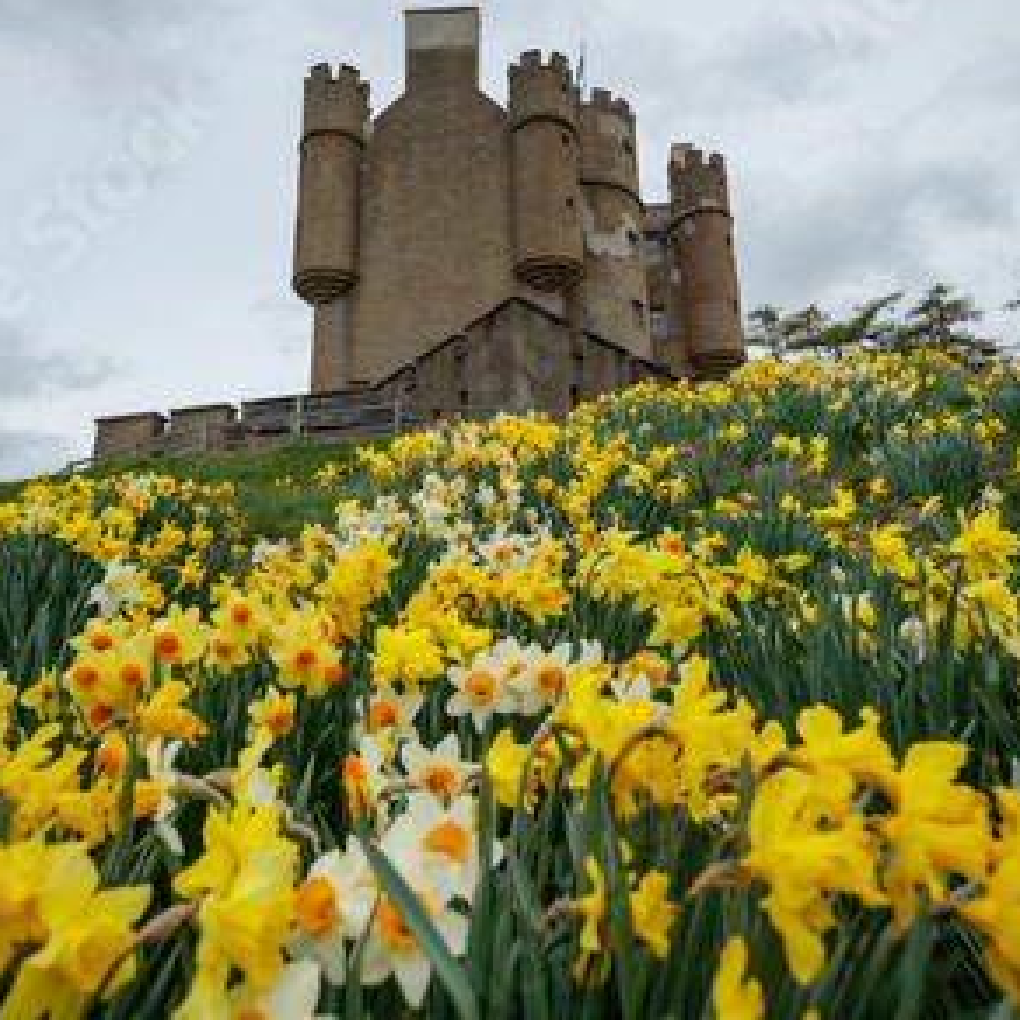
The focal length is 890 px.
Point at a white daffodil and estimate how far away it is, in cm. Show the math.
Pixel: (326, 909)
Edges: (316, 962), (351, 836)
Size in the image = sqrt((351 - 316)^2 + (962 - 836)^2) = 131 px
Actual size: about 6.4 cm
Distance = focal length * actual size / size in the image = 890 * 6.4 / 131 = 43.5 cm
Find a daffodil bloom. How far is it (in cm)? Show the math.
Pixel: (934, 826)
Edges: (909, 916), (944, 742)
Size in the image = sqrt((944 - 909)^2 + (916 - 742)^2) = 177 px
Actual size: about 8.6 cm
Distance = focal length * actual size / size in the image = 890 * 8.6 / 177 = 43.2 cm
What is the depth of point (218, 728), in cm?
49.8
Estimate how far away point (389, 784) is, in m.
0.458
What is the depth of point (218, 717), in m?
0.500
